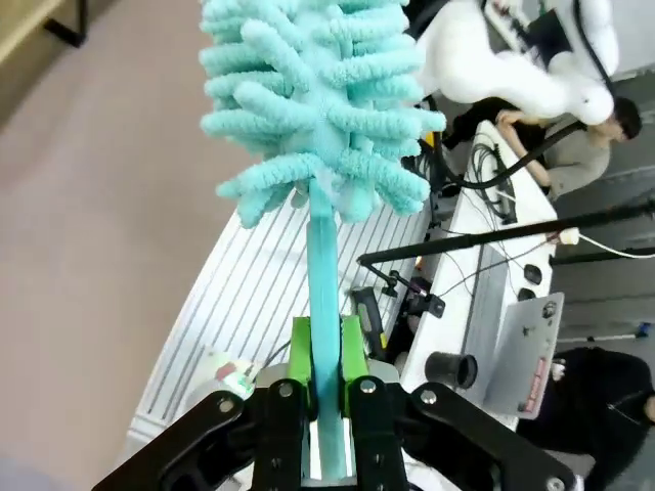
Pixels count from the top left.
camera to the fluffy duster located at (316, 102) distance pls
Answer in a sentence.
It's about 10.7cm away.

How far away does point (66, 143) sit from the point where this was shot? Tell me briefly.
About 44.9cm.

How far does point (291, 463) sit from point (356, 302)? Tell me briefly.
Approximately 78.1cm.

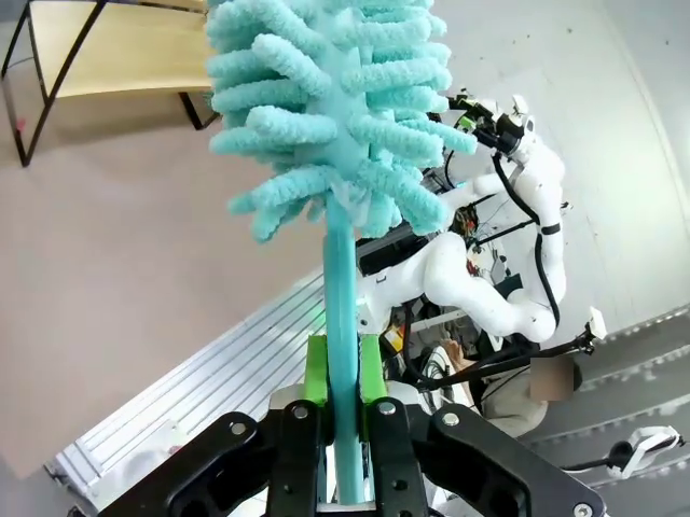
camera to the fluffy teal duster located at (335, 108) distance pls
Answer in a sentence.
It's about 10.6cm away.

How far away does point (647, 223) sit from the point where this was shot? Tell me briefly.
About 284.5cm.

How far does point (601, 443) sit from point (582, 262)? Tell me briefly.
Approximately 170.0cm.

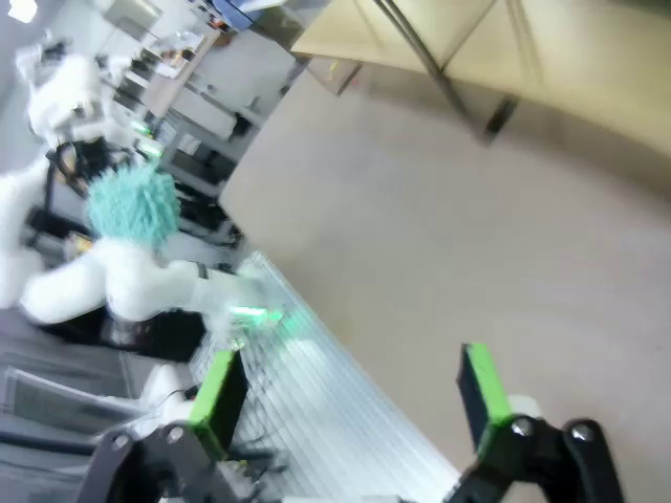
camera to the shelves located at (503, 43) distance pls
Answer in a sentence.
It's about 36.4cm away.

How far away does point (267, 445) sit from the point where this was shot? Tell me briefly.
About 80.5cm.

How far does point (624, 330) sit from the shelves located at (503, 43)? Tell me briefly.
Approximately 35.6cm.

